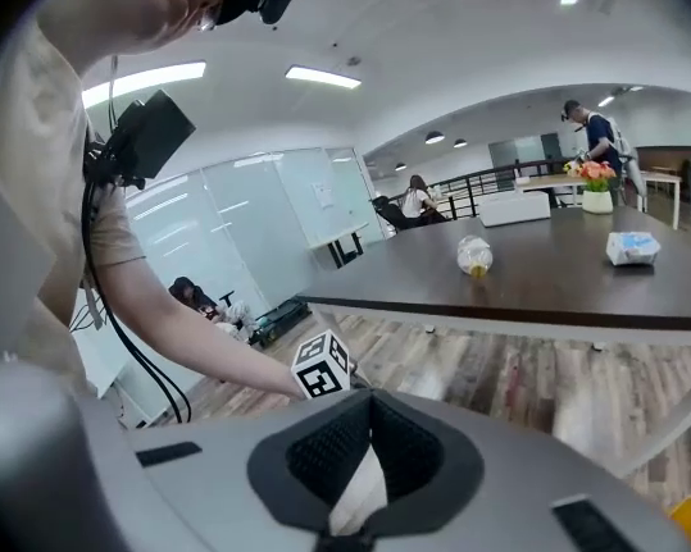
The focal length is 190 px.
Seen from the camera, the spot at 404,378 lies further off than the bottle seen at 474,258 by about 2.3 ft.
The distance separating the bottle seen at 474,258 and the spot at 296,145 is roughly 12.5 ft.
The spot at 330,187 lies at a distance from the spot at 385,135 of about 5.5 ft.
As for the spot at 385,135 and the spot at 260,141, the farther away is the spot at 385,135.
Taking depth into account, the spot at 272,277 and the spot at 417,199 are 7.8 ft apart.
By my estimate, the spot at 417,199 is 8.4 ft from the camera.
